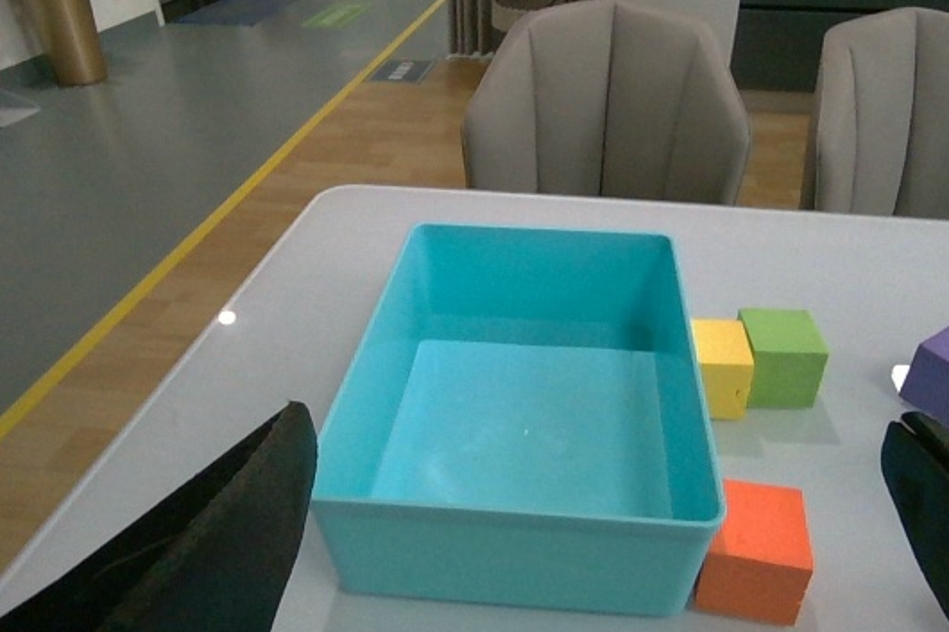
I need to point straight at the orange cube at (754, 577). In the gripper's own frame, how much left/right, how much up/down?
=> The gripper should go 12.4cm to the right and 29.0cm down.
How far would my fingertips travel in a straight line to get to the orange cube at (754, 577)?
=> It measures 37.1cm.
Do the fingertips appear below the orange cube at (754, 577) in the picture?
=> No.
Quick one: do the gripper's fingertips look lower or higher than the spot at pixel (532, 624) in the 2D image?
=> The gripper's fingertips are higher in the 2D image.
